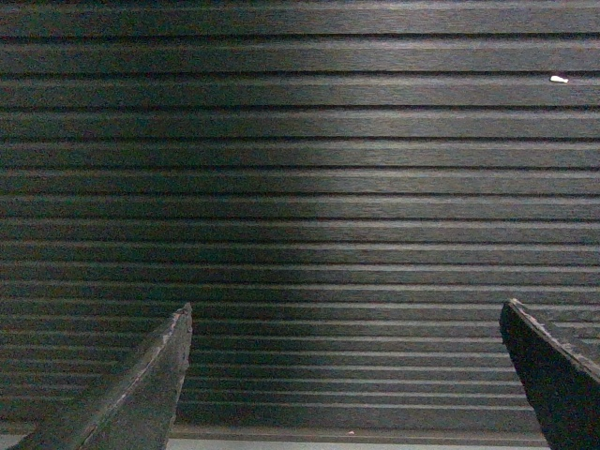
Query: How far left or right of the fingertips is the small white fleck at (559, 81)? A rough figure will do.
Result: 16 cm right
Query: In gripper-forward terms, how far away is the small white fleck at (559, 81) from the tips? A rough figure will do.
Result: 20 cm
